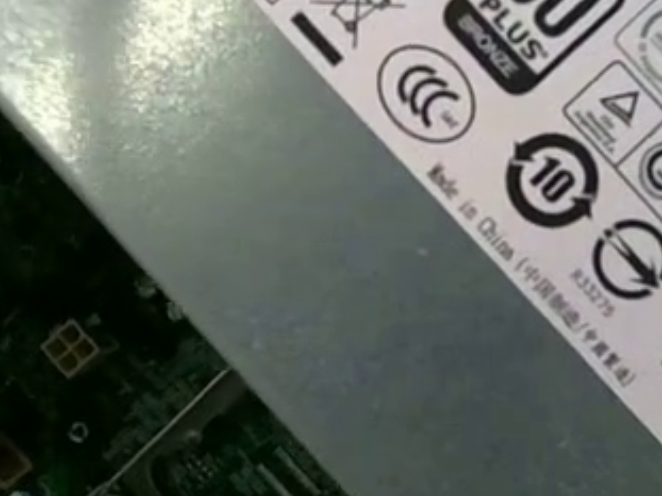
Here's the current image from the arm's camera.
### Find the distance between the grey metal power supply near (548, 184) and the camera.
0.061 meters

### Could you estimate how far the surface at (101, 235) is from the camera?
0.204 meters

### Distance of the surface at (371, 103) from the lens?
0.062 meters

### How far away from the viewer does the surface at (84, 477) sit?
0.200 meters

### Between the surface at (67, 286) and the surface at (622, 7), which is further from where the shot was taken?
The surface at (67, 286)

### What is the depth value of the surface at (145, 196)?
0.062 meters

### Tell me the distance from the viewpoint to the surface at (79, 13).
0.062 meters

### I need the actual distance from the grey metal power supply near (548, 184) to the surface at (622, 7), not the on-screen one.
0.014 meters

